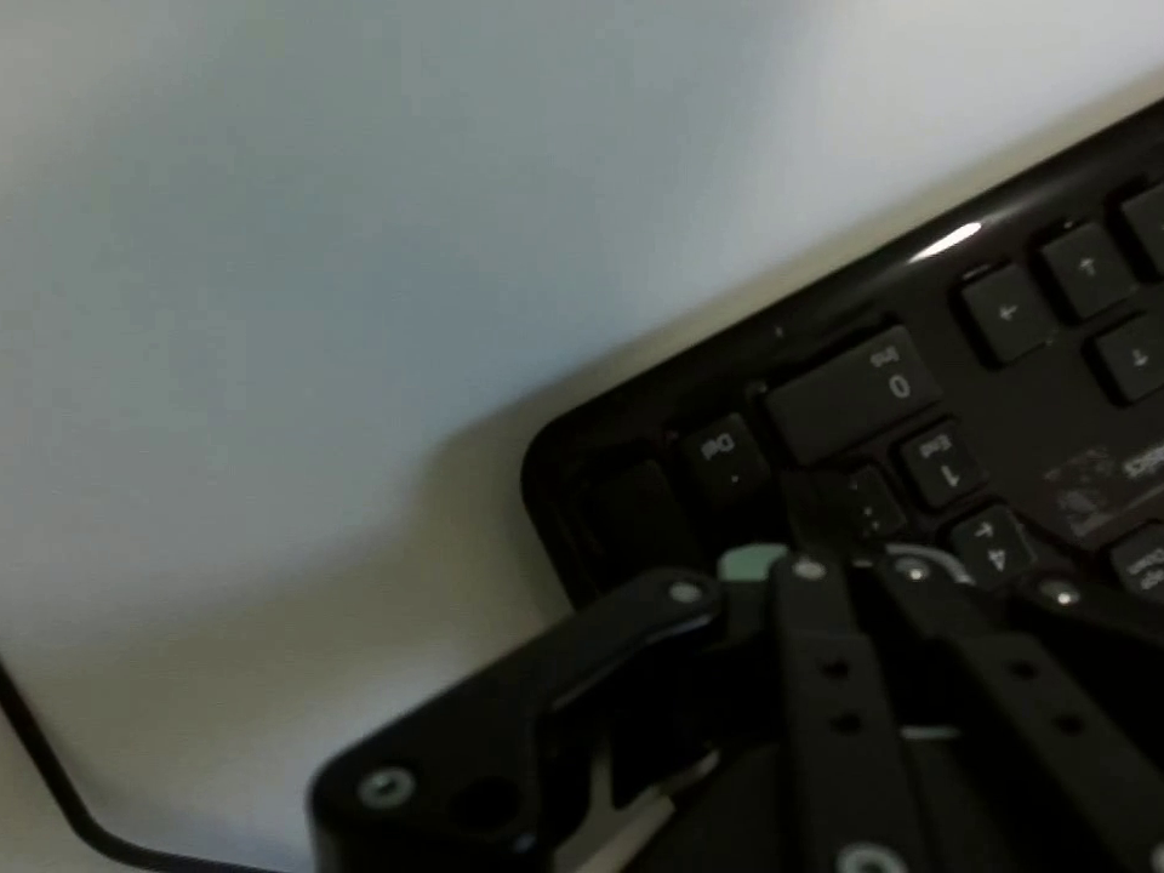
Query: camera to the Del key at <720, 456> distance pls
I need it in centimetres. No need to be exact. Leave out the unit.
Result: 17
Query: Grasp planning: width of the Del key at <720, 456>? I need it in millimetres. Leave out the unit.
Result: 14
